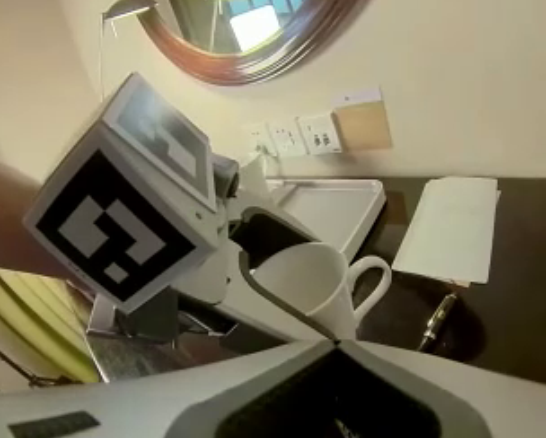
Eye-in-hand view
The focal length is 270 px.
Distance, the spot at pixel column 381, row 334 to the pen at pixel column 440, row 318? About 6.3 cm.
How far off is the pen at pixel column 440, row 318 from whoever took this picture? About 22.7 cm.
What distance separates the spot at pixel column 473, row 390 from the spot at pixel column 471, row 228? About 30.7 cm.
What's the distance from my viewpoint to the spot at pixel column 381, row 334? About 25.4 cm.
